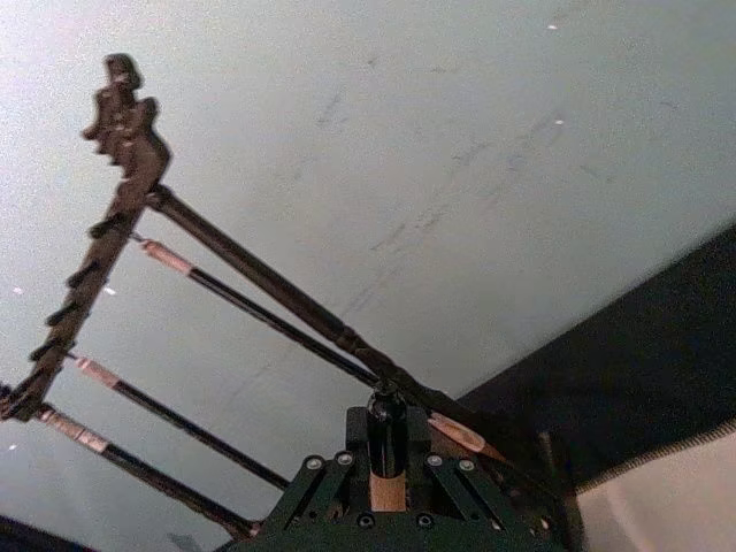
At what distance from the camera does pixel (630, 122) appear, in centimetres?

It's about 31.9 cm away.

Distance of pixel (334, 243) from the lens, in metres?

Around 0.409 m.

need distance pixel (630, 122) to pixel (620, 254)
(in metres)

~0.110 m

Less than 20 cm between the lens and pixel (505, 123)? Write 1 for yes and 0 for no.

0

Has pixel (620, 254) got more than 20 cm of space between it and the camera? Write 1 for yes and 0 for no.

1

